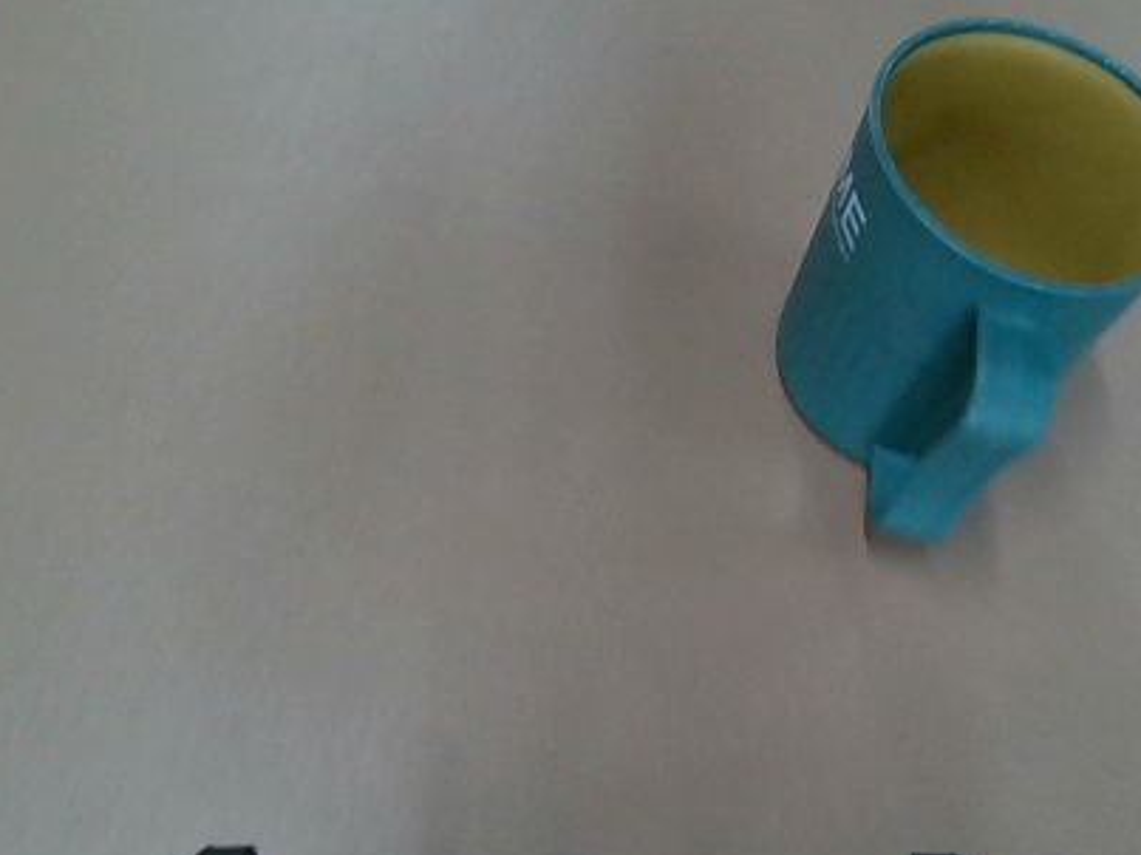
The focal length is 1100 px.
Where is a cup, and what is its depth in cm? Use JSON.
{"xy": [1017, 191], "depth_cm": 29.6}
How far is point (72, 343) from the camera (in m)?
0.29
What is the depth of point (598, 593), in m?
0.28
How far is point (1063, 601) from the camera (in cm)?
30.0
